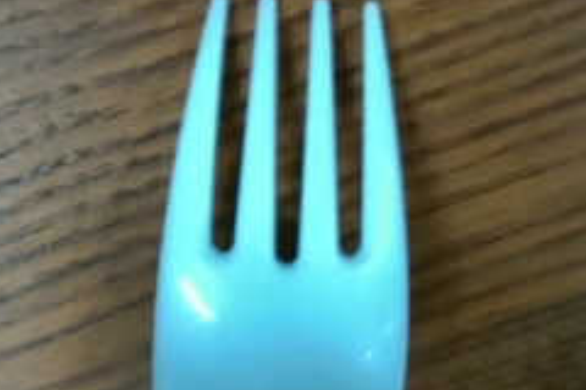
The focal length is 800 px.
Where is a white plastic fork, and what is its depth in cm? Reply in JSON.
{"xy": [279, 337], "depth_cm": 7.8}
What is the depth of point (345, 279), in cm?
7.6
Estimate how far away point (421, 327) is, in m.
0.091
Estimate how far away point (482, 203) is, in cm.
8.6
